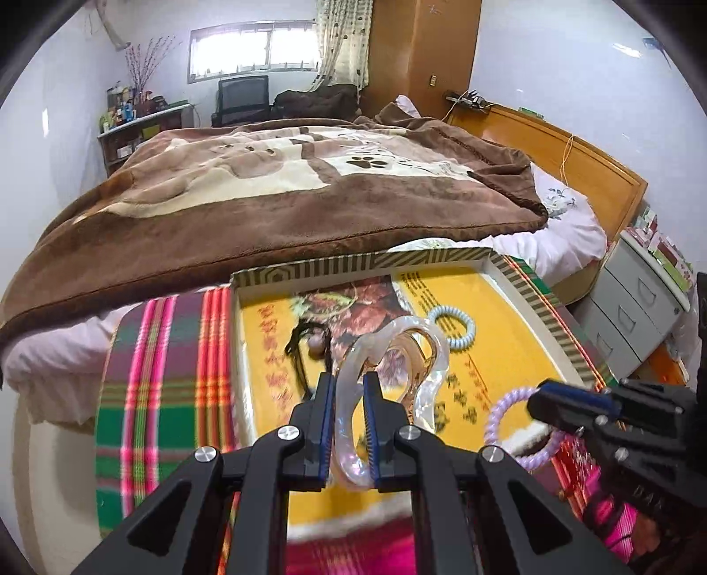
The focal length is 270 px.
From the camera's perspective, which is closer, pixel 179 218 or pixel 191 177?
pixel 179 218

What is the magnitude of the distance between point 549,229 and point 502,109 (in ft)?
3.968

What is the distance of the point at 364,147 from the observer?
3.163 ft

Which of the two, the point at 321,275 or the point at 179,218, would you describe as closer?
the point at 321,275

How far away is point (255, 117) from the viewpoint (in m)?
1.691

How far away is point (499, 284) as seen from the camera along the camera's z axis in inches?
12.83

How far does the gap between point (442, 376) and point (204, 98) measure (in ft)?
8.410

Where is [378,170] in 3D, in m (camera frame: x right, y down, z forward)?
(0.083, -0.424, 0.750)

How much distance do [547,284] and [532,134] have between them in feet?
3.892

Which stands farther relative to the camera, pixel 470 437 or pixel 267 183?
pixel 267 183

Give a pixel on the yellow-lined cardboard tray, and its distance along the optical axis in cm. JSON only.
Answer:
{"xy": [526, 288], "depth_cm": 28.5}

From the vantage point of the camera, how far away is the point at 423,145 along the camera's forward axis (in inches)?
47.54

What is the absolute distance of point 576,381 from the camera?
0.710 feet

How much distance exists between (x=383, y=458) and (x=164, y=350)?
0.236 metres

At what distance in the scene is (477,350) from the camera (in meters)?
0.248

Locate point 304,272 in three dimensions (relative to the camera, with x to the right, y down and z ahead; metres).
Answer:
(-0.048, -0.038, 0.272)

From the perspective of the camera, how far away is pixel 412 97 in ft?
4.612

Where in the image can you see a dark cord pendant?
(314, 350)

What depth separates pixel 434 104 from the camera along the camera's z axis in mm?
1461
